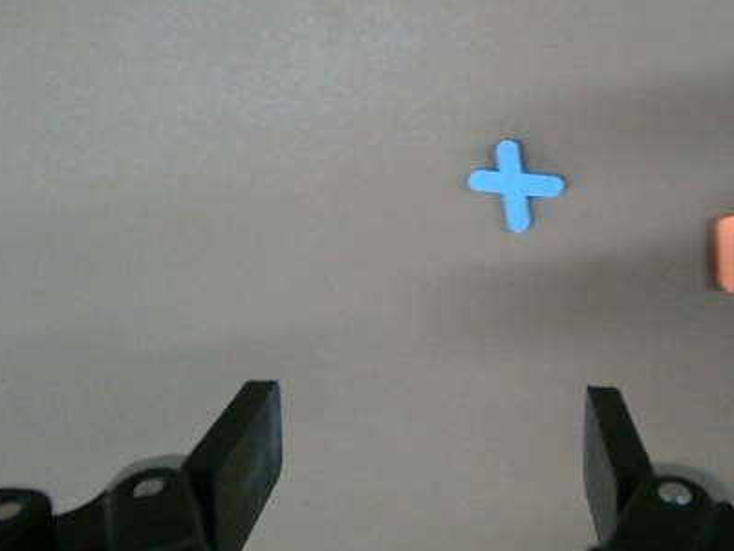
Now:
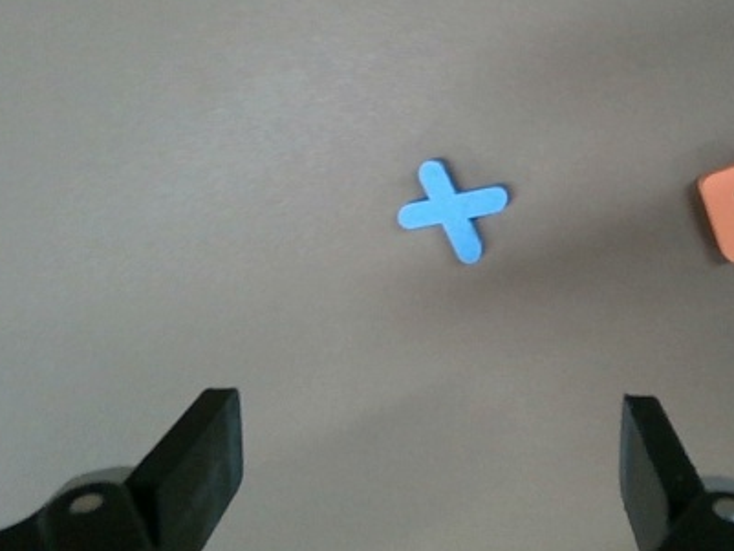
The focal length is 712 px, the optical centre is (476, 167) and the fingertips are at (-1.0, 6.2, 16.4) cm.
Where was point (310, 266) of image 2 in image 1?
[382, 198]
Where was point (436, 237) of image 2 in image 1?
[494, 204]
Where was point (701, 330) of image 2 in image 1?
[685, 340]
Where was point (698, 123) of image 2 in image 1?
[731, 173]
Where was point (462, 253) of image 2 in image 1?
[512, 222]
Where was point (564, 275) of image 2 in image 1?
[589, 264]
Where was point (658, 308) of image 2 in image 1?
[655, 312]
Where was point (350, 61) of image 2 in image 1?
[465, 40]
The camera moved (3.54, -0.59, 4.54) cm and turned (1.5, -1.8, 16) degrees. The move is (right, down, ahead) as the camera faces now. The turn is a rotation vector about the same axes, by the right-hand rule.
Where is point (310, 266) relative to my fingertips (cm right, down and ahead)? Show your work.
In image 1: (382, 198)
Lens distortion: small
With the camera's turn undone = (382, 198) rotated by (-1.5, 1.8, -16) degrees = (419, 238)
Disparity in x = 419 - 310 = 109 px
Pixels from centre = 419 - 476 = -57 px
Depth = (focal length × move right - pixels from centre × move ahead) / disparity = (712 × 3.54 - (-57) × 4.54) / 109 = (2520.48 - (-258.78)) / 109 = 2779.26 / 109 = 25.5 cm
Right of the camera = (x - centre x) × depth / focal length = (310 - 476) × 25.5 / 712 = -5.9 cm
Down from the camera = (y - centre y) × depth / focal length = (266 - 167) × 25.5 / 712 = 3.5 cm
From the fingertips = (right, down, depth) - fingertips = (-5.9, 3.5, 25.5) - (-1.0, 6.2, 16.4) = (-4.9, -2.7, 9.1) cm
Between the fingers? no
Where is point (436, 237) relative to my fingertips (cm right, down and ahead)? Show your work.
In image 1: (494, 204)
Lens distortion: small
With the camera's turn undone = (494, 204) rotated by (-1.5, 1.8, -16) degrees = (528, 213)
Disparity in x = 528 - 436 = 92 px
Pixels from centre = 528 - 476 = 52 px
Depth = (focal length × move right - pixels from centre × move ahead) / disparity = (712 × 3.54 - 52 × 4.54) / 92 = (2520.48 - 236.08) / 92 = 2284.4 / 92 = 24.8 cm
Right of the camera = (x - centre x) × depth / focal length = (436 - 476) × 24.8 / 712 = -1.4 cm
Down from the camera = (y - centre y) × depth / focal length = (237 - 167) × 24.8 / 712 = 2.4 cm
From the fingertips = (right, down, depth) - fingertips = (-1.4, 2.4, 24.8) - (-1.0, 6.2, 16.4) = (-0.4, -3.8, 8.4) cm
Between the fingers? no
